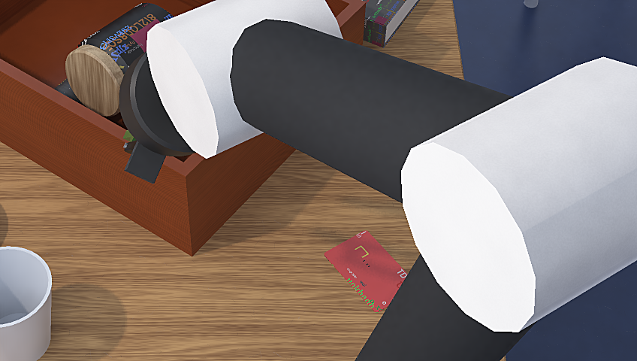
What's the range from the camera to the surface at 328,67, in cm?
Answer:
Roughly 59.3 cm.
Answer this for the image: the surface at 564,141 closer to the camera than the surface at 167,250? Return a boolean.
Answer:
true
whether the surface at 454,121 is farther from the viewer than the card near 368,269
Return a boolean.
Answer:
false
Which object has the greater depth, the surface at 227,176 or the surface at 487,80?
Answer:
The surface at 487,80, by depth.
